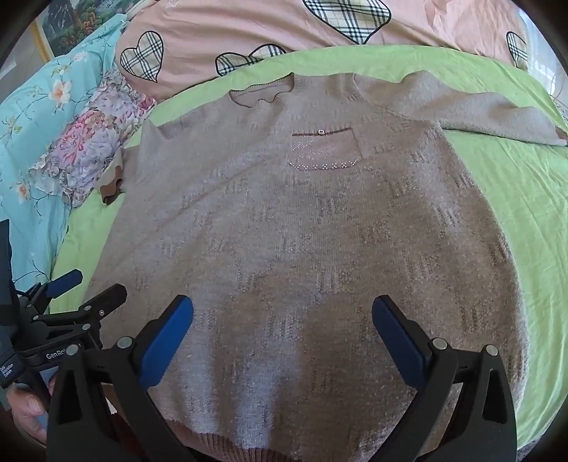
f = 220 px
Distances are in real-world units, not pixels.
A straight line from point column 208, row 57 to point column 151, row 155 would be 36 cm long.
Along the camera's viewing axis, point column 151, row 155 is 33 cm out.
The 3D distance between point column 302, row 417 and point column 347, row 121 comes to 32 cm.
